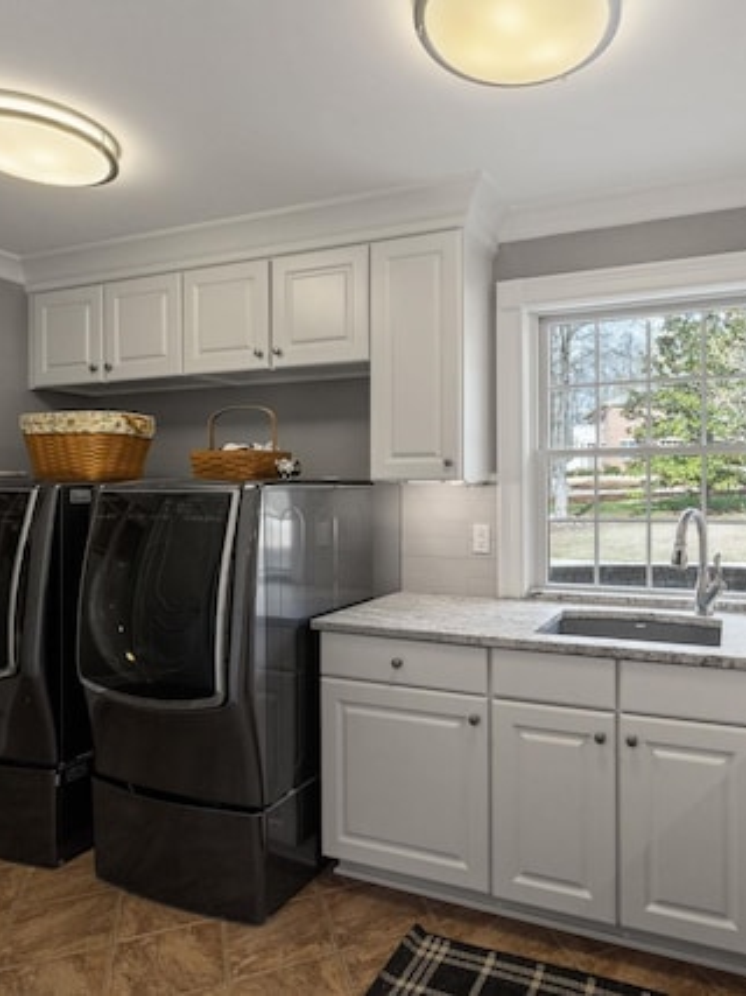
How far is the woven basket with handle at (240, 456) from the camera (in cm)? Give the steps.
Edges: (189, 456), (292, 456)
Real span ~ 38.3 cm
Apparent span = 292 - 189 = 103 px
Focal length ~ 660 px
Distance from the camera = focal length * real span / apparent span = 660 * 38.3 / 103 = 245.4 cm
